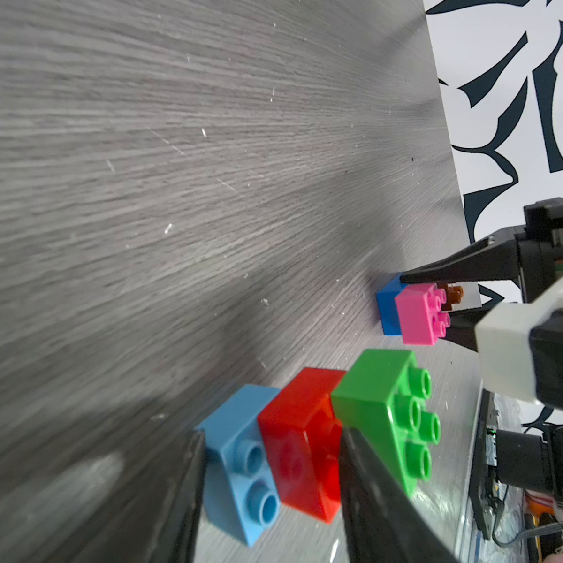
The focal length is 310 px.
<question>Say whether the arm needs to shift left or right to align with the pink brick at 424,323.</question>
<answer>Right</answer>
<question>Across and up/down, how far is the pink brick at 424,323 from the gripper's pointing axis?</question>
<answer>Right 3.9 inches / down 1.0 inches</answer>
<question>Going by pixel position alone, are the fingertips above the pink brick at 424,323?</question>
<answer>No</answer>
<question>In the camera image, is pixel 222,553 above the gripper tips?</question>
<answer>No</answer>
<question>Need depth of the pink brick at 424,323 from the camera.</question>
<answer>Approx. 7.6 inches</answer>
